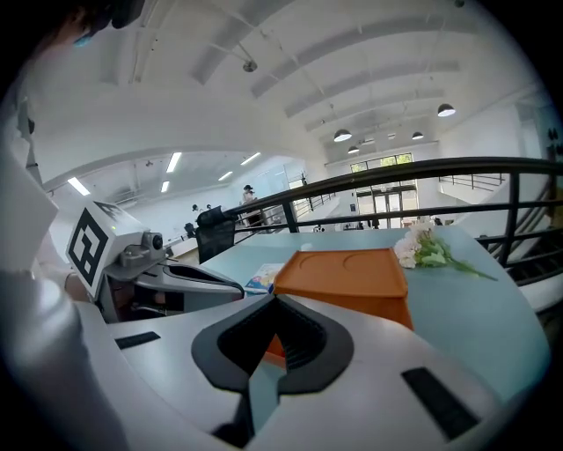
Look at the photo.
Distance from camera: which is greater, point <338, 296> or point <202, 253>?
That's point <202, 253>.
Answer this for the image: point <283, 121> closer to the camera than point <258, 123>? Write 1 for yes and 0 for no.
0
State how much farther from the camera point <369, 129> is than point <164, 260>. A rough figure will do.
11 ft more distance.
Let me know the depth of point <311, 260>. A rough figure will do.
Its depth is about 1 ft.
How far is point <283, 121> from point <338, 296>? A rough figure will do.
Around 15 ft.
